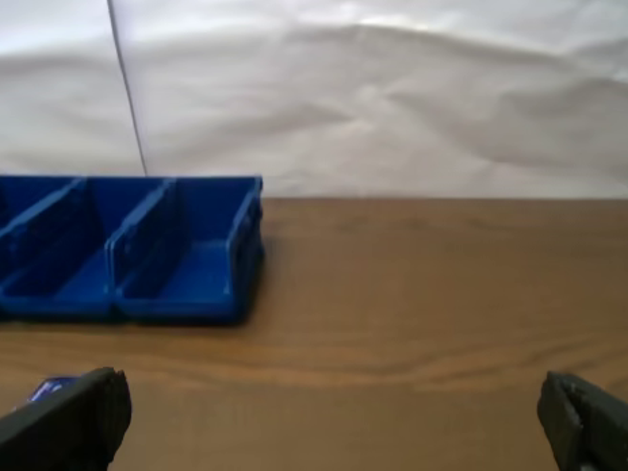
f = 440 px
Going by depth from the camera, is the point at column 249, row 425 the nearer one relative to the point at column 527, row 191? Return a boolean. True
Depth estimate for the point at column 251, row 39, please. 52.5 cm.
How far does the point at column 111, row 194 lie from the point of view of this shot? 49.3 cm.
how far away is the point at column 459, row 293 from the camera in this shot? 42.1 cm.
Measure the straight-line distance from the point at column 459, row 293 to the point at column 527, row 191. 25.7 cm.
